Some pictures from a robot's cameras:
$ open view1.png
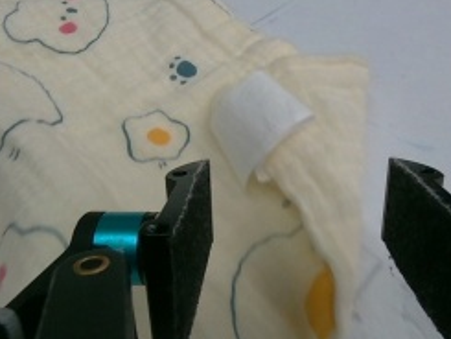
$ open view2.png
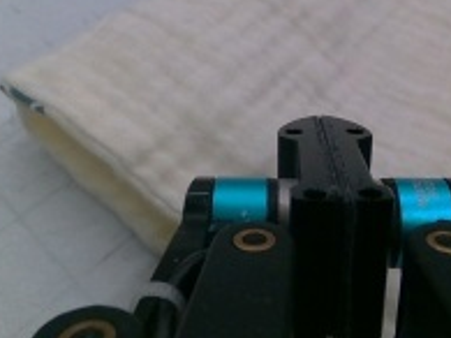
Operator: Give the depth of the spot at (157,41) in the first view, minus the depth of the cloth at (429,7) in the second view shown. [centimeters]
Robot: 3.9
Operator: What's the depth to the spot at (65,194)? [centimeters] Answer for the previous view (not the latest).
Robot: 15.6
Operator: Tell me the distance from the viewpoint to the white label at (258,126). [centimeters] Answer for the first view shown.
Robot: 16.6
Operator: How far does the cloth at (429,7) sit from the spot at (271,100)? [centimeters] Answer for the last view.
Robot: 7.8
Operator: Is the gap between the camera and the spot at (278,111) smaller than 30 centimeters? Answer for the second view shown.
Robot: Yes.
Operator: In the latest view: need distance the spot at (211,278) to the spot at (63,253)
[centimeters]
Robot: 7.3
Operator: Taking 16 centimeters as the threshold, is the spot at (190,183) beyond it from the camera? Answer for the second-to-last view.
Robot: No.
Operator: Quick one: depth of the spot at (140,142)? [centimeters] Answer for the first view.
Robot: 17.6
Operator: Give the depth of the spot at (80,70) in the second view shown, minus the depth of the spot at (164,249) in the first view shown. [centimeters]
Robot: 8.3
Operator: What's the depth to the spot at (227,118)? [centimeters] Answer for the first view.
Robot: 17.4
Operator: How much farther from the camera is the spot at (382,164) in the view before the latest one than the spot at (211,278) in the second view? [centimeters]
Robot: 10.8
